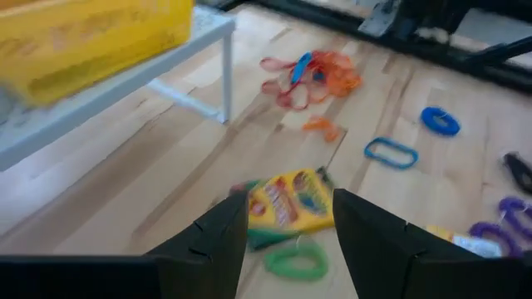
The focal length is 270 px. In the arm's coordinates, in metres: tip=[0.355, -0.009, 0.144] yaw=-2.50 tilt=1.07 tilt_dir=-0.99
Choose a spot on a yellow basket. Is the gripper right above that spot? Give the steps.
Yellow basket: at (72, 41)
Going straight down, the gripper lands at: (262, 296)
Offset right in the image ~ -0.125 m
Offset up in the image ~ 0.091 m
Image right, in the arm's axes = (cos(yaw), sin(yaw)) = (cos(-2.50), sin(-2.50)) = (-0.801, -0.598)
Image up, in the arm's axes = (-sin(yaw), cos(yaw)) = (0.598, -0.801)
Move = offset right * image right + offset up * image up = -0.125 * (-0.801, -0.598) + 0.091 * (0.598, -0.801) = (0.155, 0.002) m
Target = tip + move = (0.355, -0.009) + (0.155, 0.002) = (0.510, -0.007) m
Distance to move = sqrt(0.155**2 + 0.002**2) = 0.155 m
Lined up (within 0.02 m)? 0.155 >= 0.02, so no
